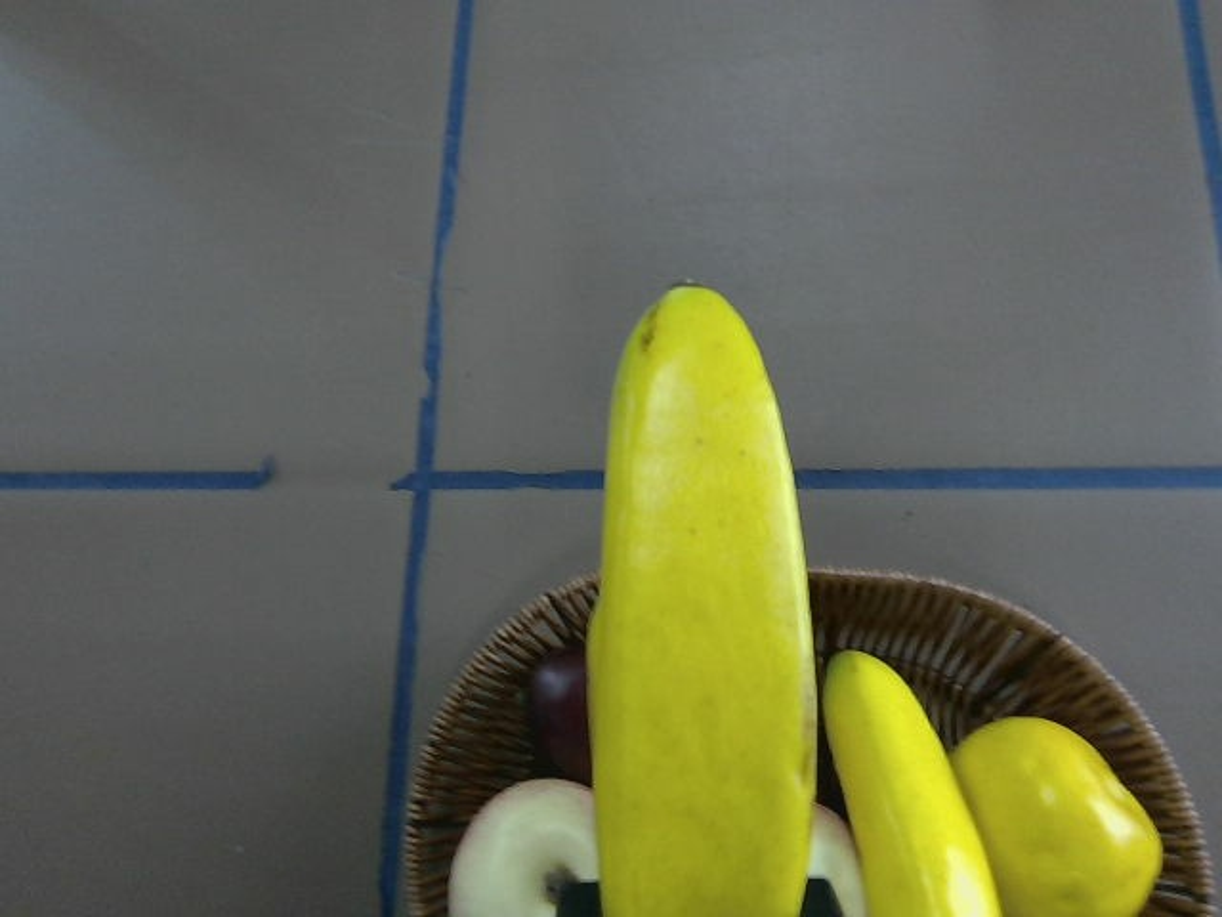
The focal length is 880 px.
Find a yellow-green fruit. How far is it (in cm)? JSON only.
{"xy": [701, 654], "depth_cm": 11.6}
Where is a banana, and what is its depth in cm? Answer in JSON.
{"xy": [913, 830], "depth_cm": 30.8}
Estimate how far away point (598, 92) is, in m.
0.504
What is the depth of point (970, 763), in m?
0.338
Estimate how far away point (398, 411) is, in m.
0.473
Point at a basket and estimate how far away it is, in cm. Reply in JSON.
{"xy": [978, 658], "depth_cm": 37.9}
